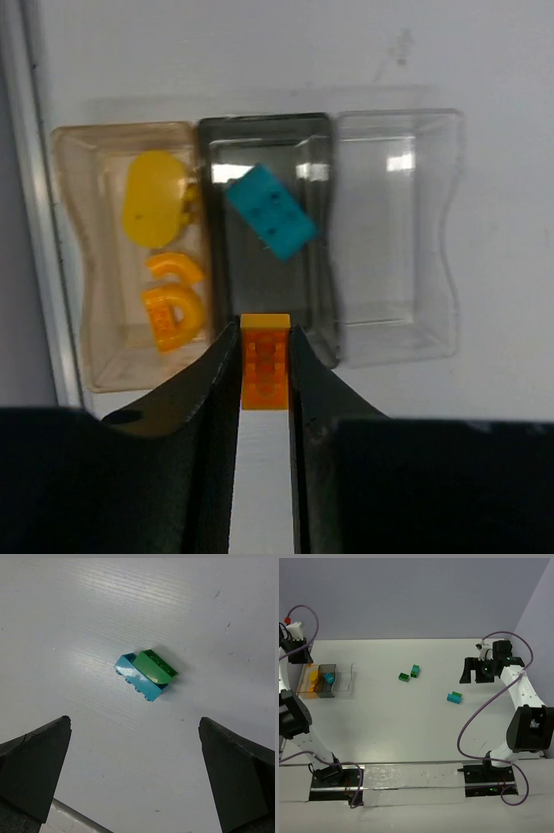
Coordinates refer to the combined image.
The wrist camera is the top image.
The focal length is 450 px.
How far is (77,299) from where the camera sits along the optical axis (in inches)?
13.72

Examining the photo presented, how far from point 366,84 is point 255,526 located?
367mm

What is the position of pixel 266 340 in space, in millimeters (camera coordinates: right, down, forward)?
(-3, 20, 141)

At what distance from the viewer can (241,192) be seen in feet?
0.970

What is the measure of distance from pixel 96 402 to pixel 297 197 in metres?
0.222

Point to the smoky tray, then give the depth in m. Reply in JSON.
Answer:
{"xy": [314, 312], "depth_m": 0.351}

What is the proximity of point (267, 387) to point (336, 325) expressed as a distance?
20.1cm

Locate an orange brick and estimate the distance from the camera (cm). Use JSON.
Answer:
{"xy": [264, 367], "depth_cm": 14.3}

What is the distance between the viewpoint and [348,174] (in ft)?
1.105

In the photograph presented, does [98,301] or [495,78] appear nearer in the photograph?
[98,301]

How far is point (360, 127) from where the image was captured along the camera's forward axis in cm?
33.1

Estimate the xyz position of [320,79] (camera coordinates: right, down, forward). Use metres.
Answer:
(0.031, -0.141, 0.324)

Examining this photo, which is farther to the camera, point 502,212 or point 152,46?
point 502,212

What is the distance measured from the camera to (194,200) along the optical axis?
0.994 feet

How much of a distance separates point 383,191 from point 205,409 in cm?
29.1

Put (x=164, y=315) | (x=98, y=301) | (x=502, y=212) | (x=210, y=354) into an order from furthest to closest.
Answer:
(x=502, y=212) → (x=164, y=315) → (x=98, y=301) → (x=210, y=354)

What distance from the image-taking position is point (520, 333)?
0.372 meters

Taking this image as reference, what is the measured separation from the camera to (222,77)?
1.043ft

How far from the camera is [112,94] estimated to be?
314 millimetres
